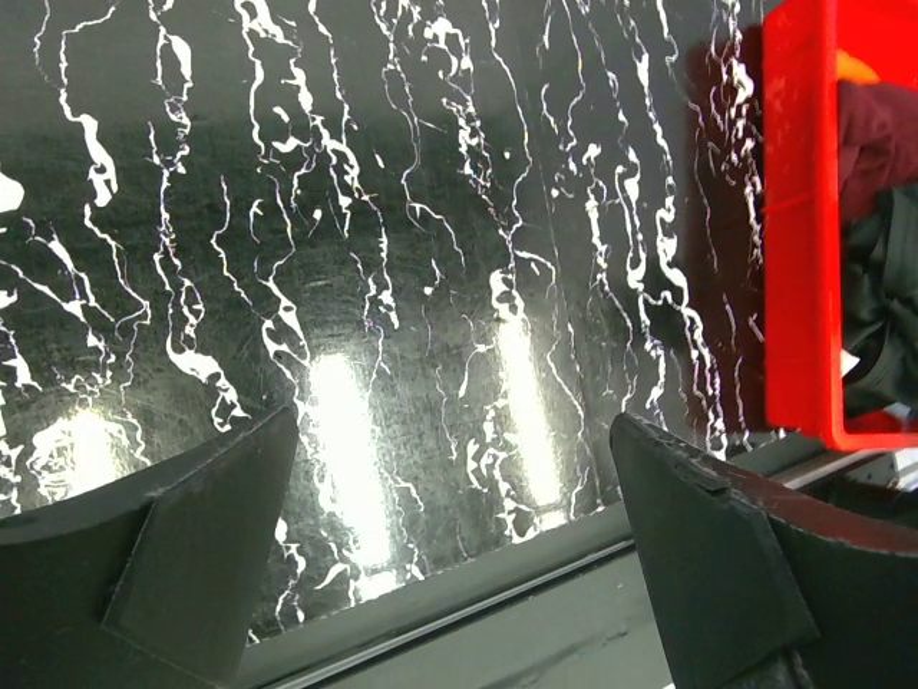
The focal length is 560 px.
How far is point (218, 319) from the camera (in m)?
0.34
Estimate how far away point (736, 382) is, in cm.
51.9
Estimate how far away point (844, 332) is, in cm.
49.1
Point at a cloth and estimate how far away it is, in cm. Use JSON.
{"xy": [878, 272], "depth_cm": 46.3}
